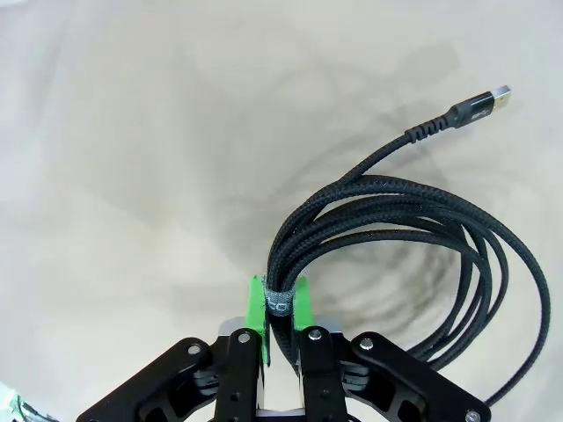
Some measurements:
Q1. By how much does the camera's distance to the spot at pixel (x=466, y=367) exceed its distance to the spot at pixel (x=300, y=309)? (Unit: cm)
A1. 8.1 centimeters.

